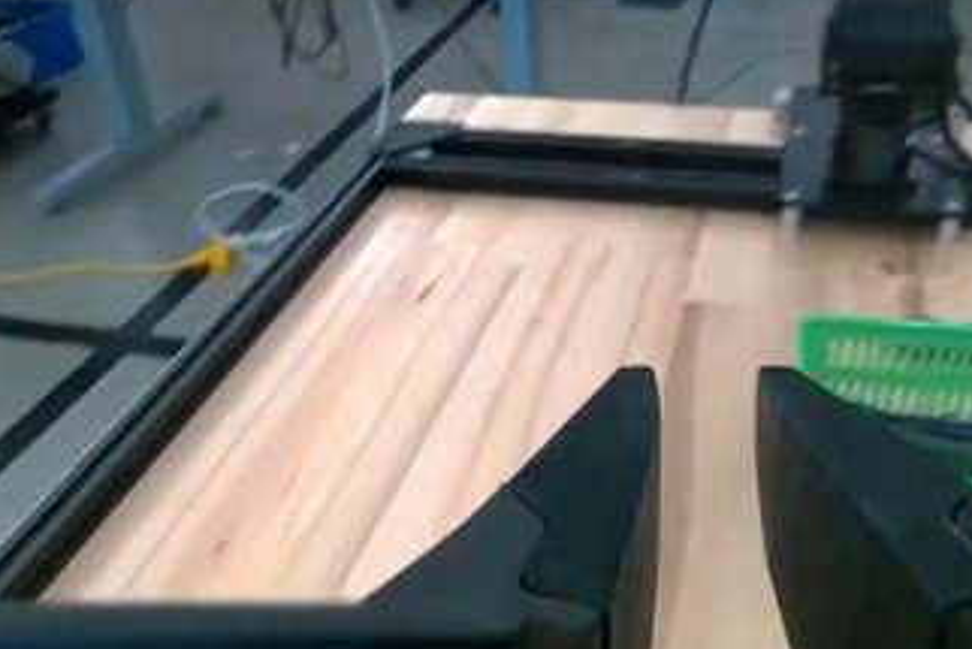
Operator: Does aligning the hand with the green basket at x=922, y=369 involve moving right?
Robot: yes
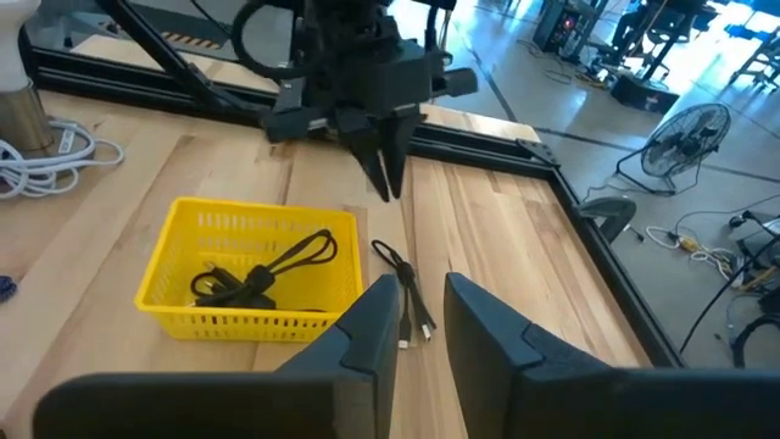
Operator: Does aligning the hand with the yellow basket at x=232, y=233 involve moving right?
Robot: no
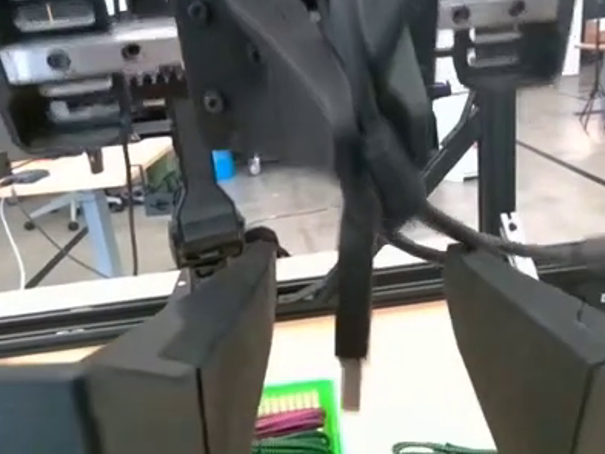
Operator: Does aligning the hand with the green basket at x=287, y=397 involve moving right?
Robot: no
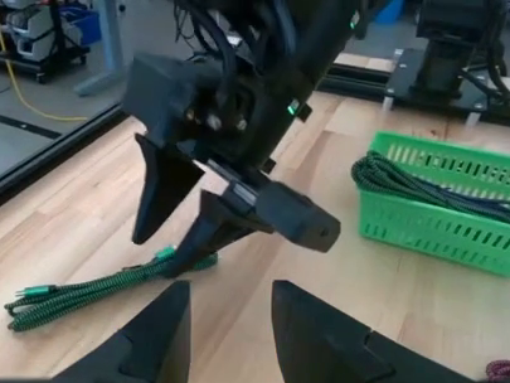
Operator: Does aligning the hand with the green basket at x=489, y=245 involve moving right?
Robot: yes
